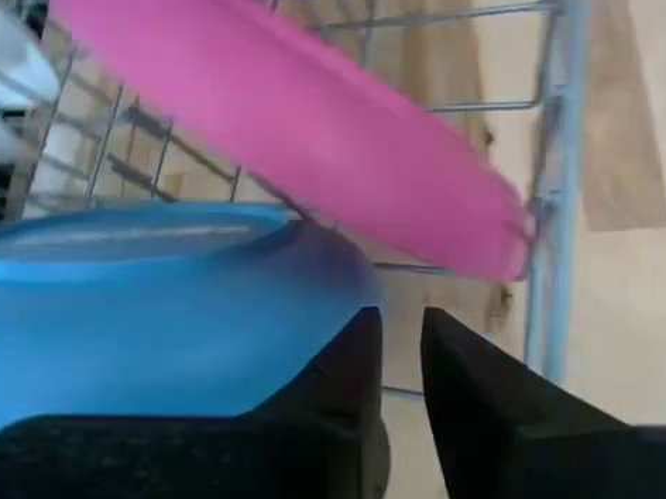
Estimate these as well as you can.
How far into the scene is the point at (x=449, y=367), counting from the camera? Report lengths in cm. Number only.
7.9
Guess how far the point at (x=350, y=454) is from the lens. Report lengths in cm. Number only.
5.0
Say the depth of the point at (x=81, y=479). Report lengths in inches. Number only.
1.4
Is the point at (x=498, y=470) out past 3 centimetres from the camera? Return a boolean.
True
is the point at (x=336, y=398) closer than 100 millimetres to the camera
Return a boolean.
True
